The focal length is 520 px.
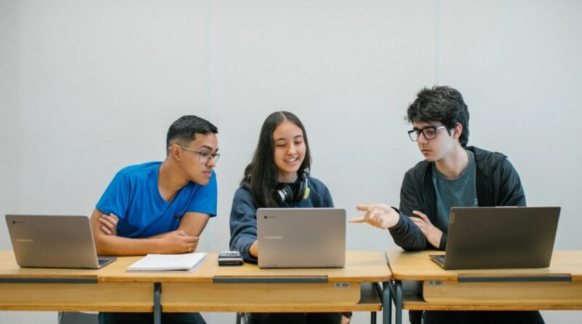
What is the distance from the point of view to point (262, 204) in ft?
7.56

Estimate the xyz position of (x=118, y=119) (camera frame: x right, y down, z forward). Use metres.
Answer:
(-1.16, -0.29, 3.49)

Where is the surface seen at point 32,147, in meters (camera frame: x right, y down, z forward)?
(-1.77, -0.10, 3.52)

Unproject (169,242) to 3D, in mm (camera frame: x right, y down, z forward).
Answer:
(-531, 351, 2260)

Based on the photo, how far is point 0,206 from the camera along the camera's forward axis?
355cm

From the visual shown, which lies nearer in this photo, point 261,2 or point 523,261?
point 523,261

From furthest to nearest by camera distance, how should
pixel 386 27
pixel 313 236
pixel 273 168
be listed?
pixel 386 27 > pixel 273 168 > pixel 313 236

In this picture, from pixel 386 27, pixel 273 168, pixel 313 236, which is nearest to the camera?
pixel 313 236

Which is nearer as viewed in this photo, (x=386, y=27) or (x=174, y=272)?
(x=174, y=272)

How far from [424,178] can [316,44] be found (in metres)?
1.42

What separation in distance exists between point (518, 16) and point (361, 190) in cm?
155

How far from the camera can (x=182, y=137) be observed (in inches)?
96.7

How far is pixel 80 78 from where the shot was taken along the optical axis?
350 centimetres

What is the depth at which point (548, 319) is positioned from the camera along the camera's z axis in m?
3.48

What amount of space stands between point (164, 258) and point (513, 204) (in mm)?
1517

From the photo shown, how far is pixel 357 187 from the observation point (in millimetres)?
3465

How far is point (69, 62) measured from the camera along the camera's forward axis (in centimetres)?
350

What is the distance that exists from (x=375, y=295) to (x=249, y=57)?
1983mm

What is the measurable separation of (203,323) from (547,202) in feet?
7.99

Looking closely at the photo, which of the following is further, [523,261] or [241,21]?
[241,21]

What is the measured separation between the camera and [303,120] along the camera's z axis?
11.3 feet

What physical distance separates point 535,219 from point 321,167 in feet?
5.86

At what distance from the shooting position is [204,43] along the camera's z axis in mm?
3443
